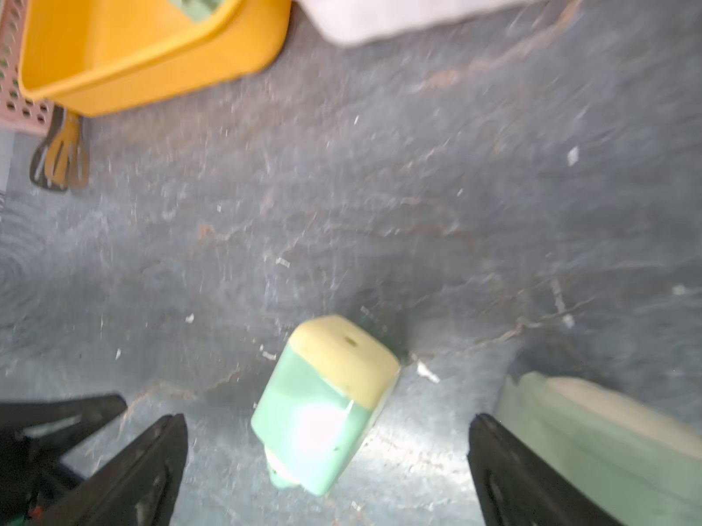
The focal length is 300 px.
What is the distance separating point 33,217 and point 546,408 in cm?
63.8

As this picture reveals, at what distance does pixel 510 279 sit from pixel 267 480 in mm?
229

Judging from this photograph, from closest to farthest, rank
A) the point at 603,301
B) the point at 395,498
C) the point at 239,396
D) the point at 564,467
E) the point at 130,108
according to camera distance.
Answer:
1. the point at 564,467
2. the point at 603,301
3. the point at 395,498
4. the point at 239,396
5. the point at 130,108

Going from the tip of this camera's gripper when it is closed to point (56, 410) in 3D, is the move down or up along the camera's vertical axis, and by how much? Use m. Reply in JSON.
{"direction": "down", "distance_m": 0.028}

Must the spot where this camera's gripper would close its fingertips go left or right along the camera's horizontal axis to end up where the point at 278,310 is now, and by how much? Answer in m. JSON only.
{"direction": "left", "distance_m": 0.054}

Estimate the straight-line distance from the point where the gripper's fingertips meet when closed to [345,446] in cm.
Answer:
5.2

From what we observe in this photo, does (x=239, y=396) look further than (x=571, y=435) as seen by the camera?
Yes

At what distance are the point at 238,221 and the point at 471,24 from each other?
0.757 feet

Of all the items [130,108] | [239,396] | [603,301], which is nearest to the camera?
[603,301]

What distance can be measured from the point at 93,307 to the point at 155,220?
0.138 metres

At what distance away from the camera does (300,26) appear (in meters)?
0.264

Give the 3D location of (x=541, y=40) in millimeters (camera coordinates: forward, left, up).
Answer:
(198, -119, 132)

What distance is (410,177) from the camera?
0.217 metres

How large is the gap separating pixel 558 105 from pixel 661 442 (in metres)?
0.172

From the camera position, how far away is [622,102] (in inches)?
7.11

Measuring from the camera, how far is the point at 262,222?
25.9 cm

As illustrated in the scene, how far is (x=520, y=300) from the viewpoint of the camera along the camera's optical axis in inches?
7.39

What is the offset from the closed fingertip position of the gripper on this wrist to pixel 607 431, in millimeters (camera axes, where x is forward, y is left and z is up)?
(4, -87, 1)

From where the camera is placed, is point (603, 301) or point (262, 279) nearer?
point (603, 301)

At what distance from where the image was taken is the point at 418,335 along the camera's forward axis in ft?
0.673

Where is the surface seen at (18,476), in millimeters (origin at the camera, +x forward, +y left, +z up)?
(158, 199, -119)

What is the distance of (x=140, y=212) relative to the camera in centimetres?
31.8

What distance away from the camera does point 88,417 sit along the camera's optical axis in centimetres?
16.6

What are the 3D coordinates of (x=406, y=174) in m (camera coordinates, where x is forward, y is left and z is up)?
(0.219, -0.039, 0.061)

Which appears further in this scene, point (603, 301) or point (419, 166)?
point (419, 166)

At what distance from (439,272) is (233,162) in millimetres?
212

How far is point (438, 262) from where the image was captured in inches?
8.08
